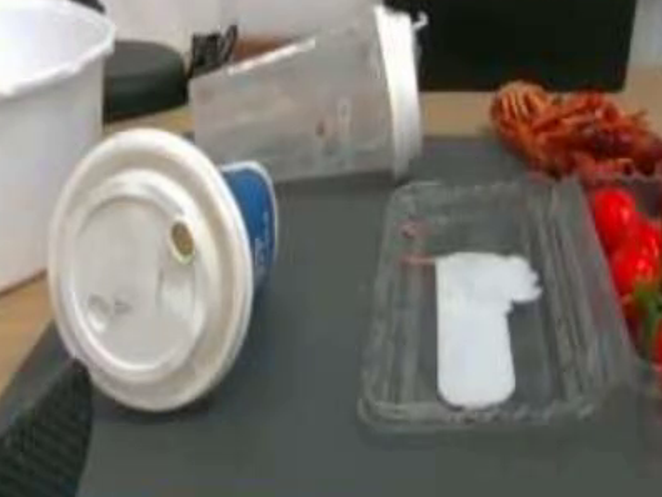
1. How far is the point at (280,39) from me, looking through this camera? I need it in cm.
85 cm
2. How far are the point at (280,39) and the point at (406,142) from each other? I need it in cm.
34 cm
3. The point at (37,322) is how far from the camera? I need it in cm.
43 cm
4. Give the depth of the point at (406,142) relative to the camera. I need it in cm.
54 cm
